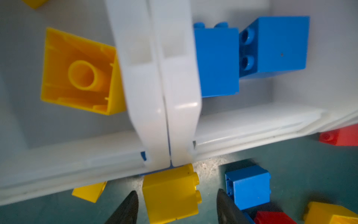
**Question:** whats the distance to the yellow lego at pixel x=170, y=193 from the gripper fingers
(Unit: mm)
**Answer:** 5 millimetres

